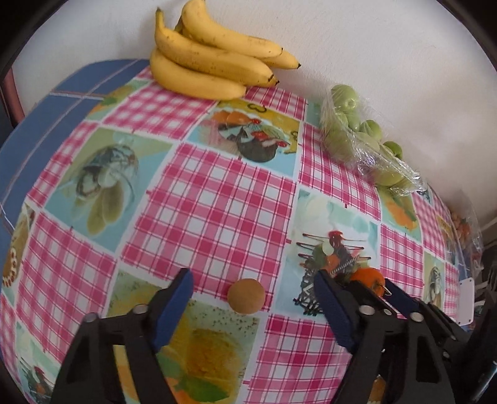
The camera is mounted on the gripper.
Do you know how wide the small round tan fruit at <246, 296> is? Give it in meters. 0.026
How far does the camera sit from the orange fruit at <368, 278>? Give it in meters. 0.136
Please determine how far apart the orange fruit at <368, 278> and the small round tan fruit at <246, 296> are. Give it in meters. 0.105
